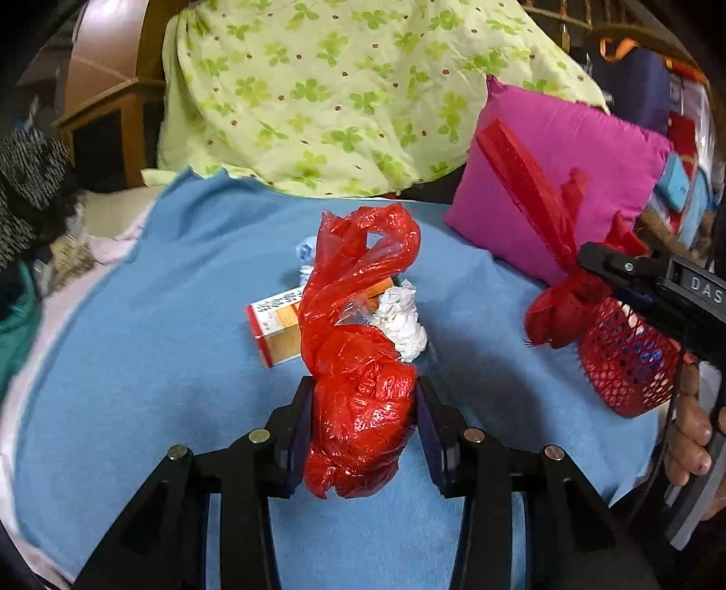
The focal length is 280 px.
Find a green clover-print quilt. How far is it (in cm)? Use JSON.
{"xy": [313, 97], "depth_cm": 71.5}
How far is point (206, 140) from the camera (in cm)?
70.8
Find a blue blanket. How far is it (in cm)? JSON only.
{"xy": [154, 363], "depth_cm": 23.2}
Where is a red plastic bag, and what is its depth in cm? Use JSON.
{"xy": [364, 390], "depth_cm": 10.5}
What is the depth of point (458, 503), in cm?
16.6
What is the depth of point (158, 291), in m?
0.322
